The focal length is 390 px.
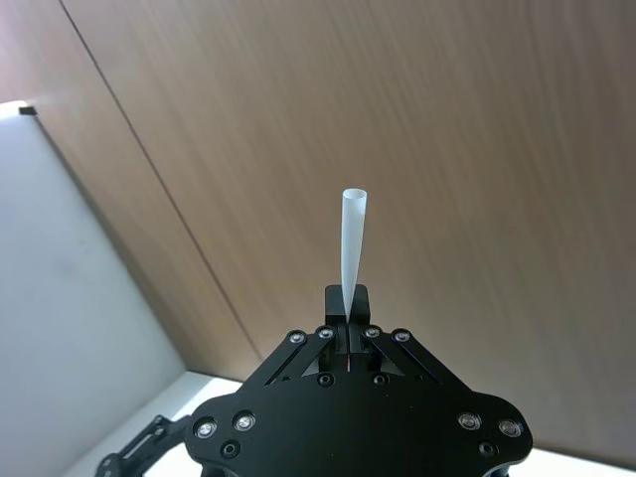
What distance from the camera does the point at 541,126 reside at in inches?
9.95

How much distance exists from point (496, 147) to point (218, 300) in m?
0.495

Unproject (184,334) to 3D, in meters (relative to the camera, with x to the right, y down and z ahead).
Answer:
(-0.281, 0.199, 0.808)

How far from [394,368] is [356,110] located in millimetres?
242

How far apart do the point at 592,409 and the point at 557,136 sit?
0.230m

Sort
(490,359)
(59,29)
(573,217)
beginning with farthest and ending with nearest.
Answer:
(59,29) → (490,359) → (573,217)

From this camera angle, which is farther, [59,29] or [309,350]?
[59,29]

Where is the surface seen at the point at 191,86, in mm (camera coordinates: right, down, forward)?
(-146, -173, 442)

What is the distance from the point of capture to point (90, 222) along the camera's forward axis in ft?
2.672

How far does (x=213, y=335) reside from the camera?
0.712 metres

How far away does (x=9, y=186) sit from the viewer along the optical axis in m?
0.729

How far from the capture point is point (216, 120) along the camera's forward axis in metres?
0.443

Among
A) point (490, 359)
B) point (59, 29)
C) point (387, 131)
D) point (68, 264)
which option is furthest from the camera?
point (68, 264)

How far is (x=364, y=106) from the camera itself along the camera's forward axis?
32.3 centimetres

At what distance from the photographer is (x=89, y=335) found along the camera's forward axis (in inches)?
31.26

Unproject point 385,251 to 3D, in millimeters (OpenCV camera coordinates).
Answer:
(63, 13, 378)

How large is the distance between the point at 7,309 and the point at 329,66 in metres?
0.751

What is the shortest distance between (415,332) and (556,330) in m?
0.132

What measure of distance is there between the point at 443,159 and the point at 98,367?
2.666ft

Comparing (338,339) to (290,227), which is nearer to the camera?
(338,339)

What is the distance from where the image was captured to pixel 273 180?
1.402 feet

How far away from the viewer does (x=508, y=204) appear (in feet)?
0.943

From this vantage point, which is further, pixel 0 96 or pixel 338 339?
pixel 0 96
